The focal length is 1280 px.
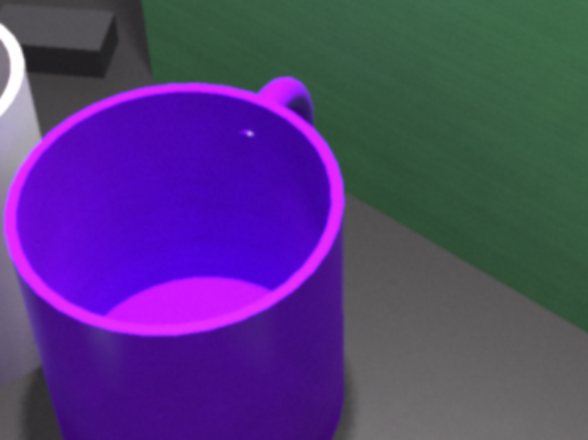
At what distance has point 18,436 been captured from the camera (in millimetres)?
404

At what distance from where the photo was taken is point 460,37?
37.8 centimetres

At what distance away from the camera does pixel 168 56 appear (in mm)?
495

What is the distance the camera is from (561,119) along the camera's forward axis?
37.1 cm

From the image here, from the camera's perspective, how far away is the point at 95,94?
50.9 cm

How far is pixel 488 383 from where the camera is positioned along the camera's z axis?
0.413 meters

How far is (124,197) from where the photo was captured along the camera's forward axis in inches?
15.75

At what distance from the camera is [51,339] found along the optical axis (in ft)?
1.113

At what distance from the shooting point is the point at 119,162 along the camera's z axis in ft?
1.276
